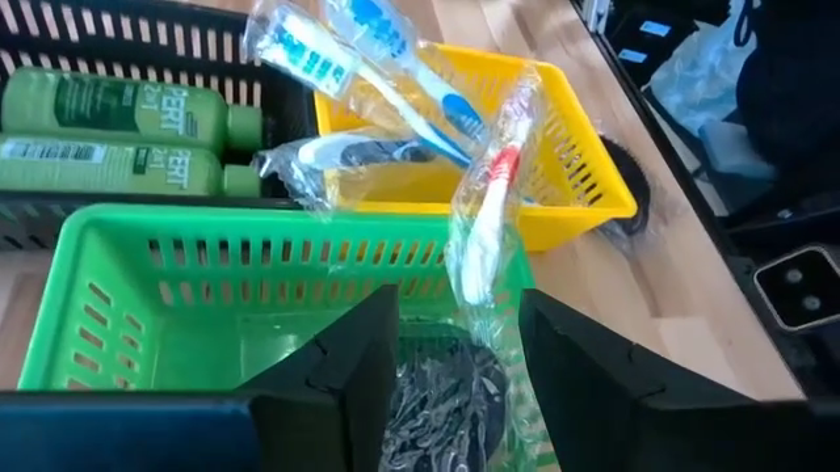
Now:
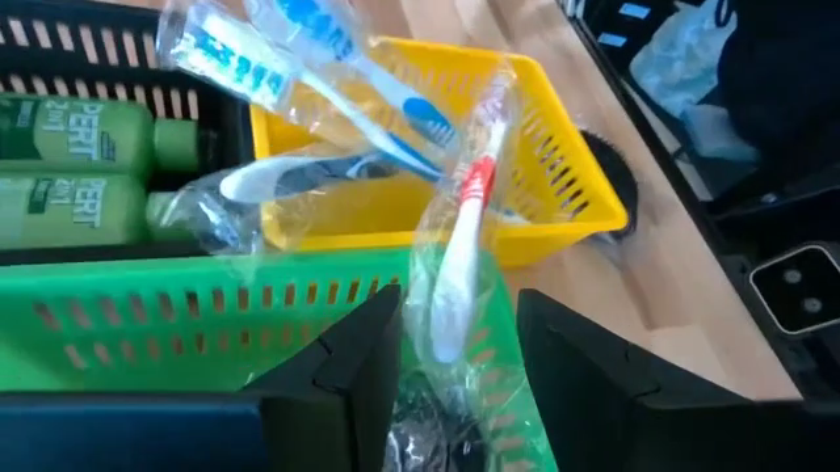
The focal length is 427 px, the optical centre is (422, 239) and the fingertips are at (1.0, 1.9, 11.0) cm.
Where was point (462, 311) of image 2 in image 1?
[492, 260]
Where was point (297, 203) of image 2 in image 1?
[355, 173]
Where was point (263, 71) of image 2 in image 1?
[329, 64]
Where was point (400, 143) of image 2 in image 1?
[438, 132]
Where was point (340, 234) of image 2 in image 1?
[389, 201]
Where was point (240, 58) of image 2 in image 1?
[312, 52]
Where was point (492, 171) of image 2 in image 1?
[517, 158]
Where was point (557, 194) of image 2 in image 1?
[573, 188]
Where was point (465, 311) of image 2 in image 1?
[494, 260]
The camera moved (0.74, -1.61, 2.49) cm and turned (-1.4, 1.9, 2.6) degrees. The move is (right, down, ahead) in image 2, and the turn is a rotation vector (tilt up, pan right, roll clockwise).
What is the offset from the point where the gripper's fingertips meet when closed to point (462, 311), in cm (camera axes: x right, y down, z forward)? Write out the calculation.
Match in image 1: (492, 260)
Lens distortion: small
Corrected for the turn = (492, 260) rotated by (1.4, -1.9, -2.6) degrees = (478, 247)
Disparity in y = 247 - 311 = -64 px
Pixels from centre = 247 - 239 = 8 px
Depth = (focal length × move down - pixels from centre × move ahead) / disparity = (427 × (-1.61) - 8 × 2.49) / (-64) = (-687.47 - 19.92) / (-64) = -707.39 / (-64) = 11.1 cm
Right of the camera = (x - centre x) × depth / focal length = (462 - 422) × 11.1 / 427 = 1.0 cm
Down from the camera = (y - centre y) × depth / focal length = (311 - 239) × 11.1 / 427 = 1.9 cm
From the fingertips = (right, down, depth) - fingertips = (1.0, 1.9, 11.1) - (1.0, 1.9, 11.0) = (0.0, 0.0, 0.1) cm
Between the fingers? yes
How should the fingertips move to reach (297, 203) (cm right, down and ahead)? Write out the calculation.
Match in image 1: (355, 173)
Lens distortion: small
Corrected for the turn = (355, 173) rotated by (1.4, -1.9, -2.6) degrees = (337, 165)
Disparity in x = 337 - 297 = 40 px
Pixels from centre = 337 - 422 = -85 px
Depth = (focal length × move right - pixels from centre × move ahead) / disparity = (427 × 0.74 - (-85) × 2.49) / 40 = (315.98 - (-211.65)) / 40 = 527.63 / 40 = 13.2 cm
Right of the camera = (x - centre x) × depth / focal length = (297 - 422) × 13.2 / 427 = -3.9 cm
Down from the camera = (y - centre y) × depth / focal length = (203 - 239) × 13.2 / 427 = -1.1 cm
From the fingertips = (right, down, depth) - fingertips = (-3.9, -1.1, 13.2) - (1.0, 1.9, 11.0) = (-4.9, -3.0, 2.2) cm
Between the fingers? no
